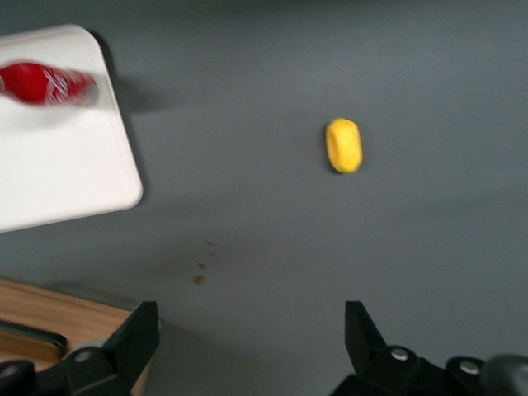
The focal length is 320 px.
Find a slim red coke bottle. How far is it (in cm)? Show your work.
Location: (31, 82)
Edges: (46, 105), (49, 66)
Apparent span = √((49 - 46)² + (105 - 66)²) = 39 px
Real span ≈ 4.4 cm
Distance = focal length × real span / apparent span = 320 × 4.4 / 39 = 36.1 cm
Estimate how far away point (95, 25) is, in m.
0.437
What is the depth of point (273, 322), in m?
0.584
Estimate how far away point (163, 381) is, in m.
0.612
